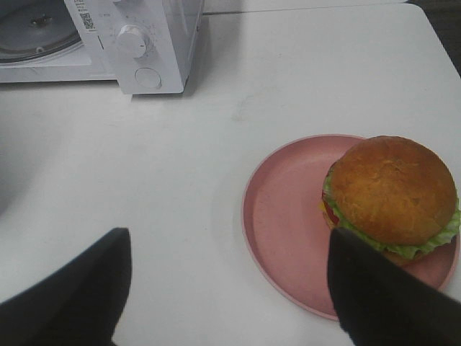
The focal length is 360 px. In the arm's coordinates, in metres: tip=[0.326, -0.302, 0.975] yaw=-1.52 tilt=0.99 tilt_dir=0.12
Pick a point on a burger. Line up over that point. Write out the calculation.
Burger: pixel (392, 191)
Going straight down, the gripper lands: below the image
Gap right in the image ≈ 0.121 m
Gap up in the image ≈ 0.105 m
Image right, in the arm's axes = (cos(yaw), sin(yaw)) = (cos(-1.52), sin(-1.52)) = (0.051, -0.999)
Image up, in the arm's axes = (-sin(yaw), cos(yaw)) = (0.999, 0.051)
Move = gap right * image right + gap up * image up = 0.121 * (0.051, -0.999) + 0.105 * (0.999, 0.051) = (0.111, -0.116) m
Target = tip + move = (0.326, -0.302) + (0.111, -0.116) = (0.437, -0.418) m
Distance to move = sqrt(0.111^2 + (-0.116)^2) = 0.161 m
Lined up before the move (within 0.02 m)? 0.161 >= 0.02, so no
